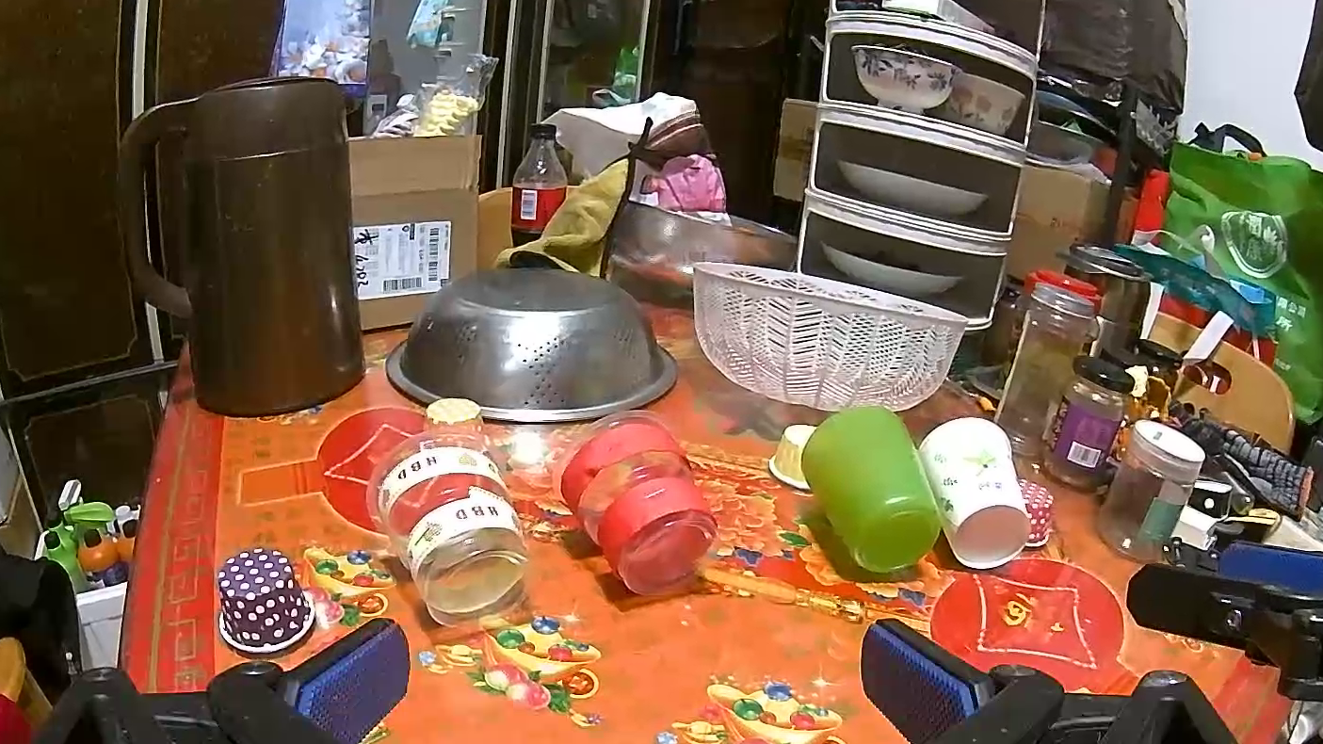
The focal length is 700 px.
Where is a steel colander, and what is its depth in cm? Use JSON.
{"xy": [526, 343], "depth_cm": 53.6}
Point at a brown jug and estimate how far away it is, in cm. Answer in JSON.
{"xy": [269, 299], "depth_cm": 47.5}
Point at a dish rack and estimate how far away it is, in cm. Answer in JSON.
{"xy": [924, 125], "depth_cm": 57.3}
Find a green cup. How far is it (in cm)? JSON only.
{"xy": [861, 461], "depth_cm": 38.6}
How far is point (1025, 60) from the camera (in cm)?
53.5
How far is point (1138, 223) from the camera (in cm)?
91.4
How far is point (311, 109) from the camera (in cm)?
44.4
